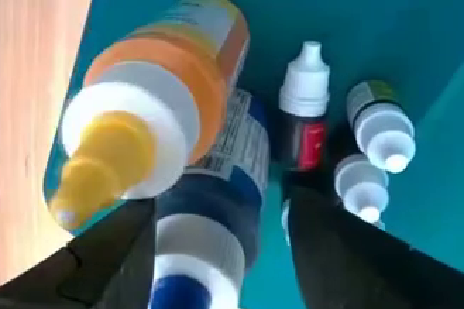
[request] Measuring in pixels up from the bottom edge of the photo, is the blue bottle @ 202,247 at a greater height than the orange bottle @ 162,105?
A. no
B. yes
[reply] A
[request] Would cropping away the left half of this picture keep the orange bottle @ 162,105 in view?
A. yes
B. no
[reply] B
